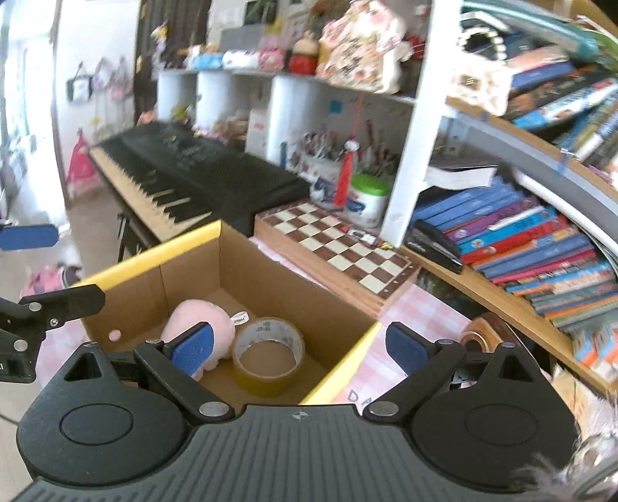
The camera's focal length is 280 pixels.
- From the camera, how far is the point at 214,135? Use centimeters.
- Approximately 89.4cm
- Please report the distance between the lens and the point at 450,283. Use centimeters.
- Approximately 47.9cm
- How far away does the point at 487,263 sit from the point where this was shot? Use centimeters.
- Approximately 47.0cm
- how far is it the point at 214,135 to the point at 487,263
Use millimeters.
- Approximately 883mm
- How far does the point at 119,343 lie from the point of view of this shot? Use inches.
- Approximately 12.2in
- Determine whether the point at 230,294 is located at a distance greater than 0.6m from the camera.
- No
